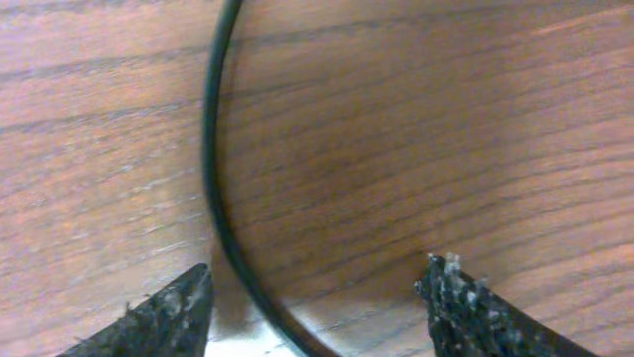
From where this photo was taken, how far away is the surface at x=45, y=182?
101 mm
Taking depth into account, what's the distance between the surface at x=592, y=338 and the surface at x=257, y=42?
136 mm
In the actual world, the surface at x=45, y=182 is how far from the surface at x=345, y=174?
96 mm
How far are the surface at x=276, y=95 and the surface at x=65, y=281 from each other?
91 mm
